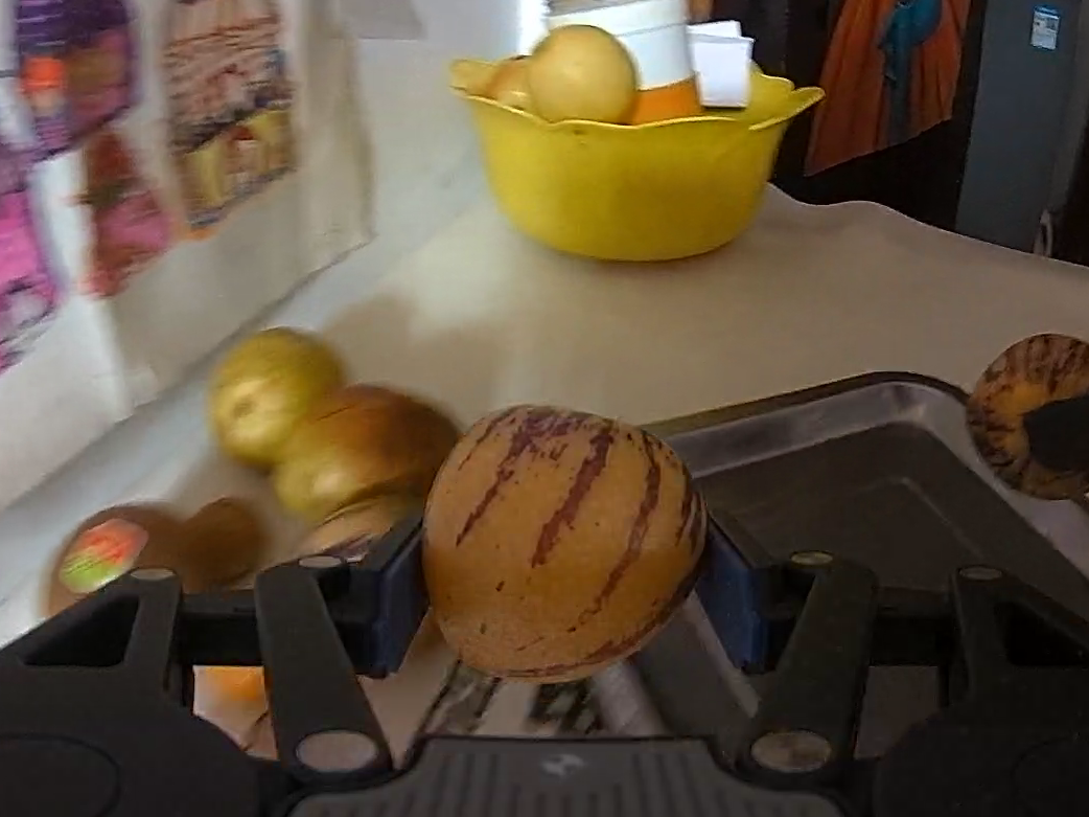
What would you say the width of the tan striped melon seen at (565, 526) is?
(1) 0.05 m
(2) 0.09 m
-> 1
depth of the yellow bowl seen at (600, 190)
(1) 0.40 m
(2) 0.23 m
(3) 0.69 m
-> 1
